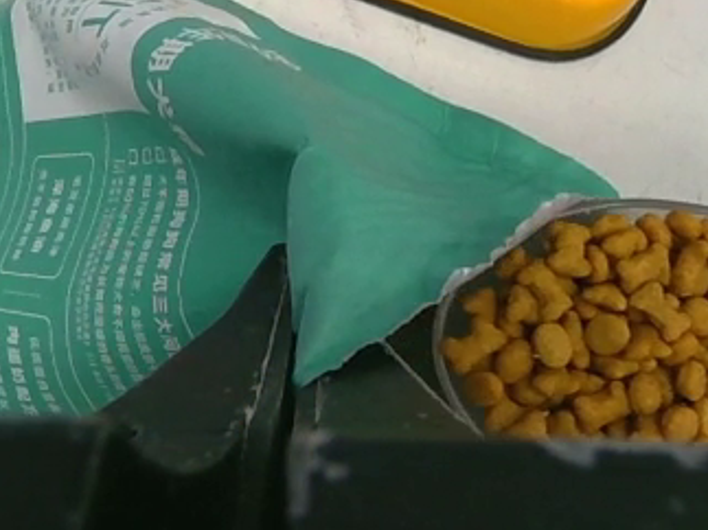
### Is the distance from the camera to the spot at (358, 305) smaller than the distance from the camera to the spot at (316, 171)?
Yep.

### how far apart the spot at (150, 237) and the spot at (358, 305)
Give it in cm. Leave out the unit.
6.9

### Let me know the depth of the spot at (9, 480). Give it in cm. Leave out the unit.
3.3

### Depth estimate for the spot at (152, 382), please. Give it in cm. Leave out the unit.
9.0

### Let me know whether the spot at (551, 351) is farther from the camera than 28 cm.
Nope.

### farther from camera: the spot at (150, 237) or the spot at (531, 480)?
spot at (150, 237)

